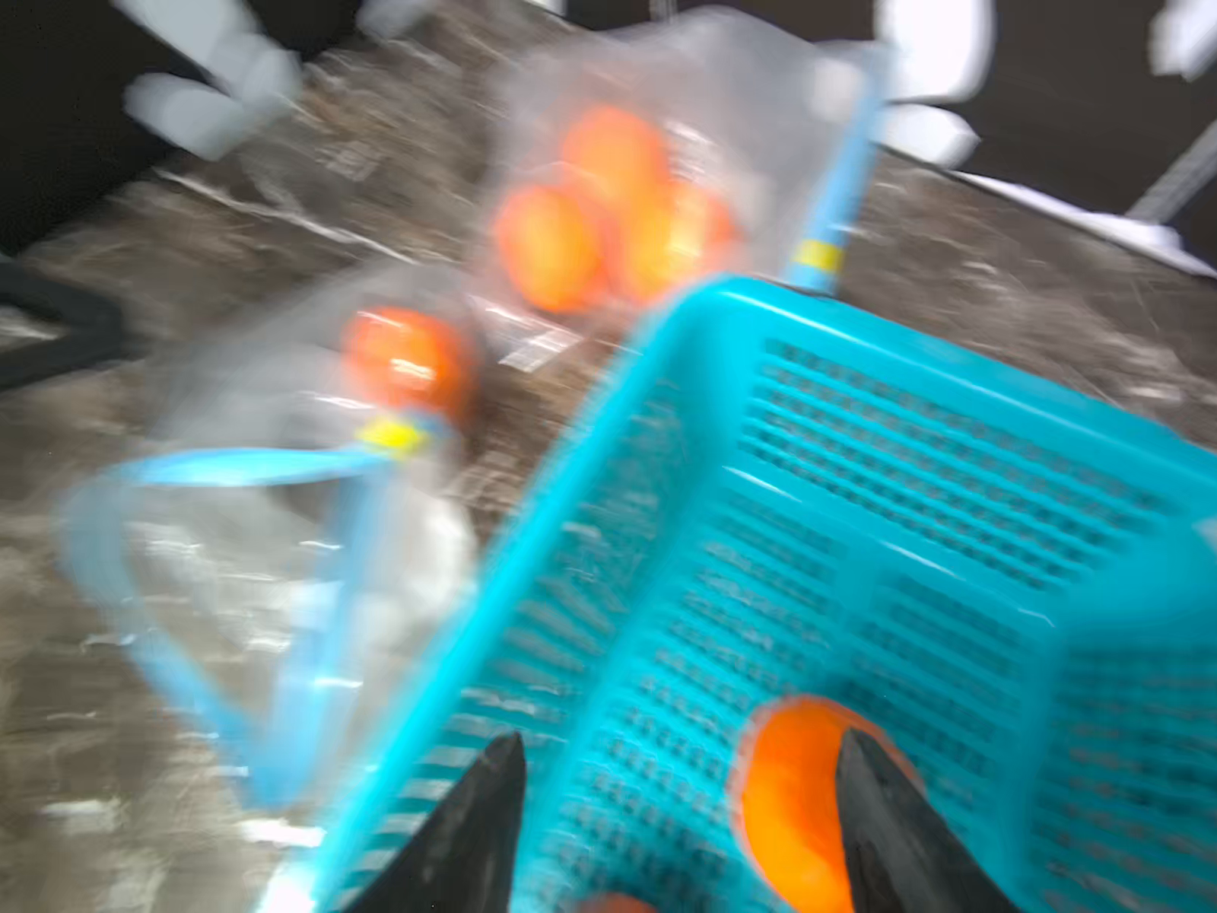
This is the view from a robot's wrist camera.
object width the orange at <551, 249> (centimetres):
7
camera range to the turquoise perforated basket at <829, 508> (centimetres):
29
